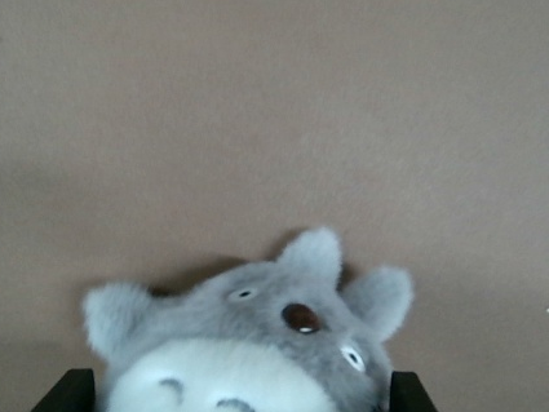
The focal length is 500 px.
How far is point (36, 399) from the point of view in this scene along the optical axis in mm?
165

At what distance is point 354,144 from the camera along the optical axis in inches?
7.35

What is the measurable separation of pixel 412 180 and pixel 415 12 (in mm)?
64

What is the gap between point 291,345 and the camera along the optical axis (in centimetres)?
12.9

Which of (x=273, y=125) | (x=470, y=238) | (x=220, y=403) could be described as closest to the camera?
(x=220, y=403)

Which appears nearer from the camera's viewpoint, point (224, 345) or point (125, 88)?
point (224, 345)

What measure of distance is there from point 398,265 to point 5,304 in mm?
139

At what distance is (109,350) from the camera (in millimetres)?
154

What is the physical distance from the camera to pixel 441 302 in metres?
0.199

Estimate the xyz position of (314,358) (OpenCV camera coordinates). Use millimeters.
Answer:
(10, 39, 128)

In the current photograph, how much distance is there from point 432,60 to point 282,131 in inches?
2.59

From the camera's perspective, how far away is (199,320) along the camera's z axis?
0.136 meters

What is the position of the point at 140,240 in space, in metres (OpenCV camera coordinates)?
(-0.046, 0.012, 0.170)

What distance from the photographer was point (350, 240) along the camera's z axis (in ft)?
0.618

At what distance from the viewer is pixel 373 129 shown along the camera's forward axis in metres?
0.188

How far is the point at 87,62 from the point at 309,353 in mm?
116

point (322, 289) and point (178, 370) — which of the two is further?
point (322, 289)

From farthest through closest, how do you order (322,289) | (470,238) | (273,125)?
(470,238) > (273,125) > (322,289)

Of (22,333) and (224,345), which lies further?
(22,333)

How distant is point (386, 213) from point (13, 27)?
0.143 m

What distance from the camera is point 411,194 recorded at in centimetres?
19.3

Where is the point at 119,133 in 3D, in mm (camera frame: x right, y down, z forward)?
(-52, -24, 167)

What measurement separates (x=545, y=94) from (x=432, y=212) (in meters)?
0.070
